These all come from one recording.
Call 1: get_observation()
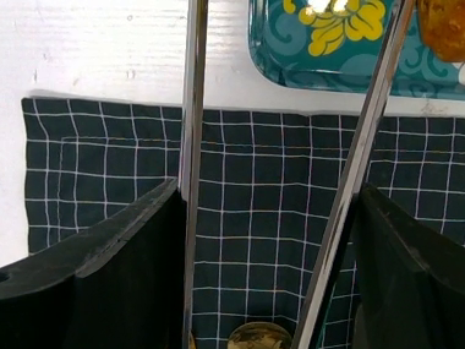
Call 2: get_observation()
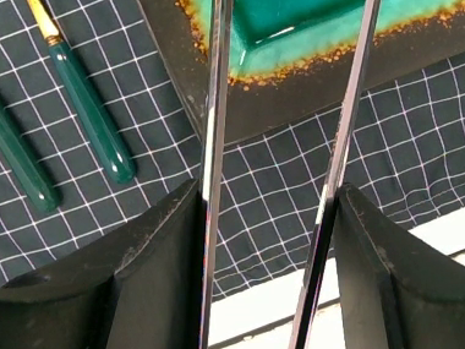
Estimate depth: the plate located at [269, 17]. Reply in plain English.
About 24.5 centimetres from the camera.
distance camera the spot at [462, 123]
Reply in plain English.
Close to 27.2 centimetres.
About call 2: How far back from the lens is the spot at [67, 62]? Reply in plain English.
The spot at [67, 62] sits about 25.8 centimetres away.
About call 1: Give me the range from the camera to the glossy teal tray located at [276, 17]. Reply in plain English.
Depth: 24.1 centimetres.
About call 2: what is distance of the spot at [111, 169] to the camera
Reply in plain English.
I'd estimate 27.9 centimetres.
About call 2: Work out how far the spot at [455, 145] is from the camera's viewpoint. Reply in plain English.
The depth is 27.7 centimetres.
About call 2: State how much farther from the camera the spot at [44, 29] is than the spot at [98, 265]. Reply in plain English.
The gap is 16.9 centimetres.
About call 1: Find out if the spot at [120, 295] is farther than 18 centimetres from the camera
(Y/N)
N.
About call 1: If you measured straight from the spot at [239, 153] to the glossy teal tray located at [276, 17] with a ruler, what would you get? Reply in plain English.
Roughly 7.6 centimetres.
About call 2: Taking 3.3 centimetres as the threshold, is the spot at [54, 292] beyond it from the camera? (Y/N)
Y.
